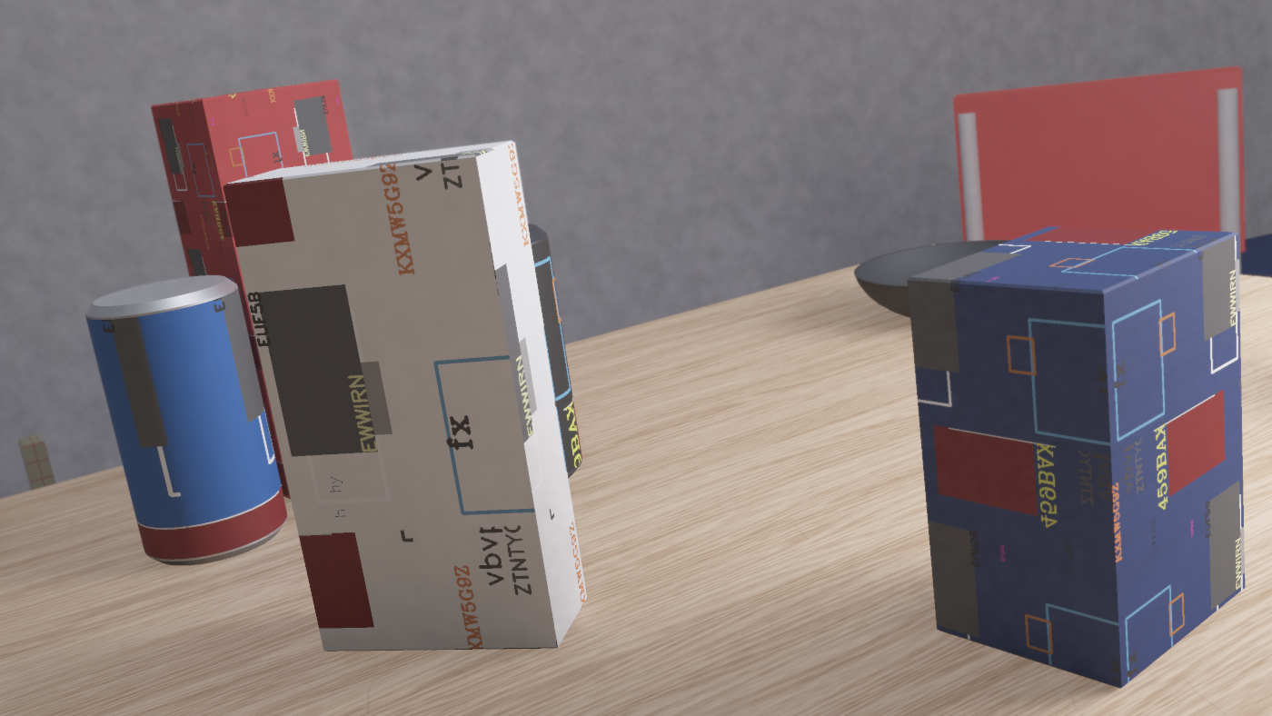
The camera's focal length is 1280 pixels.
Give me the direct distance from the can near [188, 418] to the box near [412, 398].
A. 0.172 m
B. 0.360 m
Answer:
A.
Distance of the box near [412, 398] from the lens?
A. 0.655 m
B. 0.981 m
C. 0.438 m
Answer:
C.
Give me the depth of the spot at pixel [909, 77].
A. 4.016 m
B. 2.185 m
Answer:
A.
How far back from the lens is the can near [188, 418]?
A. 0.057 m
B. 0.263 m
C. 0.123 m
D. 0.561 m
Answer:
D.
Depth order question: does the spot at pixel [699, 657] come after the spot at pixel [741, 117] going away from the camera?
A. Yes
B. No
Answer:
B.
